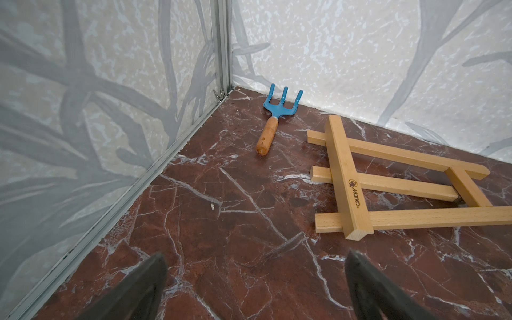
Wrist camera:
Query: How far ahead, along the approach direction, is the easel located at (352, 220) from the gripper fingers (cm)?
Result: Around 8.3 cm
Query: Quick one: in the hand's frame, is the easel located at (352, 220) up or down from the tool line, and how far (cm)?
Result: Down by 5.6 cm
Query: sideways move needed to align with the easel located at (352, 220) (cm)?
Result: Right by 10.7 cm
